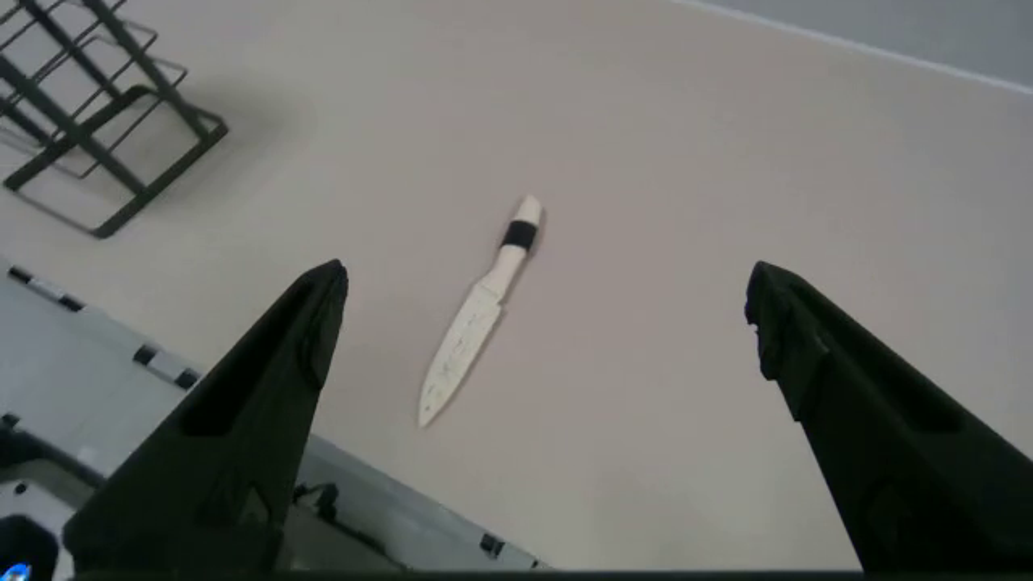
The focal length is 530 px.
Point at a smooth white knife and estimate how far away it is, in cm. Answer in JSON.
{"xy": [472, 328], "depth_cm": 37.4}
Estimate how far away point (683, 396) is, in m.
0.353
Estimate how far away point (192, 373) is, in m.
0.379
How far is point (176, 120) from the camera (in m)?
0.478
